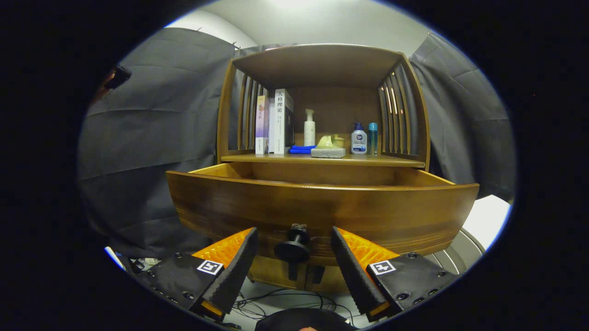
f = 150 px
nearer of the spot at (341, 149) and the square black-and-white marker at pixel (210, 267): the square black-and-white marker at pixel (210, 267)
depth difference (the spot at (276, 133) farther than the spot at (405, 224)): 35.7 cm
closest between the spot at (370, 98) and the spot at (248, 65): the spot at (248, 65)
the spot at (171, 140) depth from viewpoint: 63.0 cm
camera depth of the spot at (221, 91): 90.6 cm
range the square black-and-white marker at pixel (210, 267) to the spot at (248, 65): 60.2 cm
